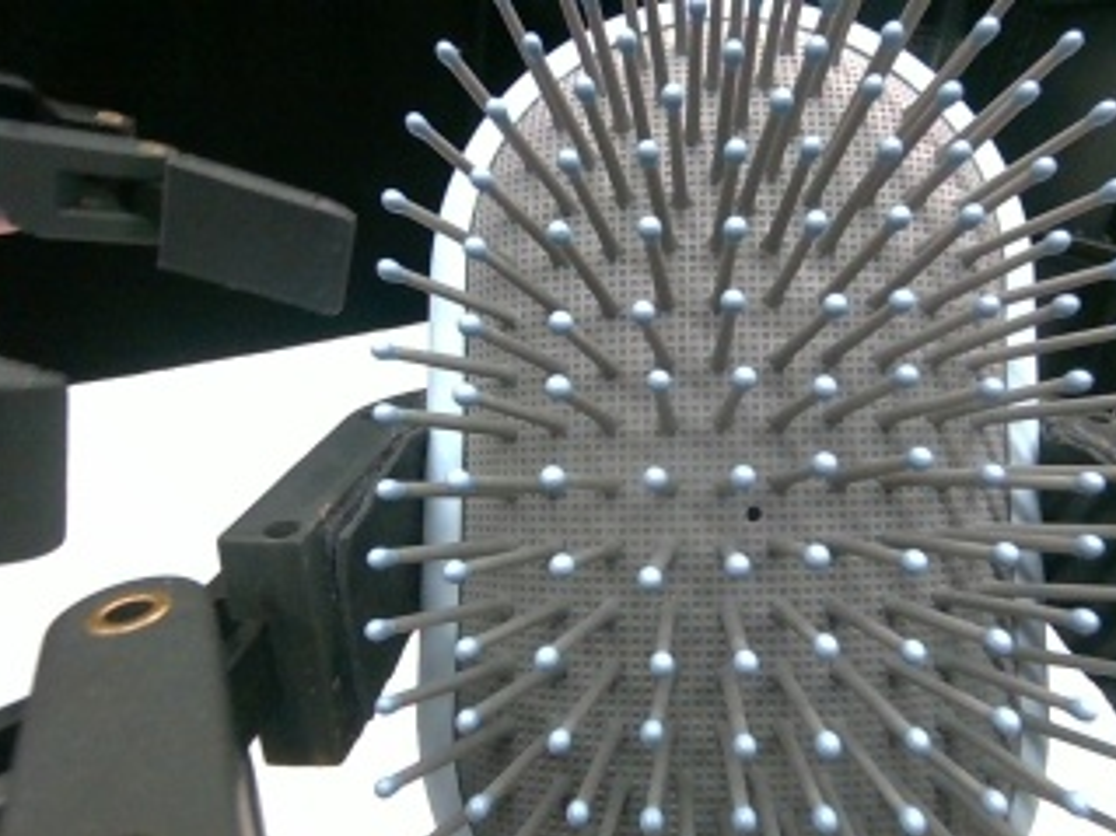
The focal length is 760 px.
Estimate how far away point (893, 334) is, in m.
0.083
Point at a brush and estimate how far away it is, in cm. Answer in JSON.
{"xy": [743, 606], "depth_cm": 8.0}
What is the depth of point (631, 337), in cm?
8.2
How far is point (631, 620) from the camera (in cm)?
8.0
